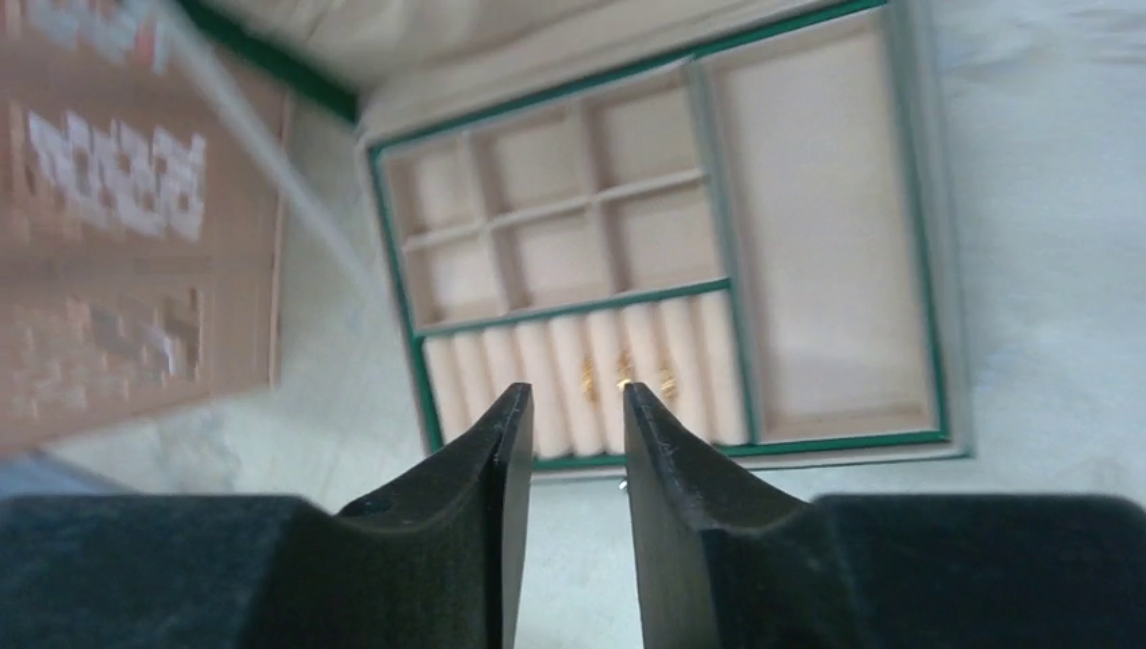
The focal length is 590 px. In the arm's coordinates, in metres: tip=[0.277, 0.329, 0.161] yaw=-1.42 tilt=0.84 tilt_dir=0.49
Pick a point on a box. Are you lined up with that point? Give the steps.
Box: pixel (666, 226)
Spot straight below the gripper: (662, 346)
Error right in the picture: about -0.001 m
Error up in the picture: about 0.049 m
Picture right, in the arm's axes = (cos(yaw), sin(yaw)) = (cos(-1.42), sin(-1.42)) = (0.150, -0.989)
Picture up, in the arm's axes = (-sin(yaw), cos(yaw)) = (0.989, 0.150)
Move = error right * picture right + error up * picture up = -0.001 * (0.150, -0.989) + 0.049 * (0.989, 0.150) = (0.048, 0.008) m
New position = tip + move = (0.277, 0.329) + (0.048, 0.008) = (0.325, 0.337) m
Length of the move = sqrt(0.048^2 + 0.008^2) = 0.049 m
Lined up (within 0.02 m)? 0.049 >= 0.02, so no
